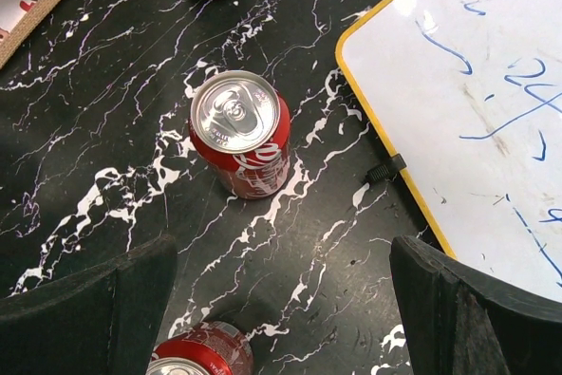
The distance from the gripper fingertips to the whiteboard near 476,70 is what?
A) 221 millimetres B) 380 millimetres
A
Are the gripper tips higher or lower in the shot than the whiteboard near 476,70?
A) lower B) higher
A
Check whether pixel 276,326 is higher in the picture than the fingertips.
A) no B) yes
A
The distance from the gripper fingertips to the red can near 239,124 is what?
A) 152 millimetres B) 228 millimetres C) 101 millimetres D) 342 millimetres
C
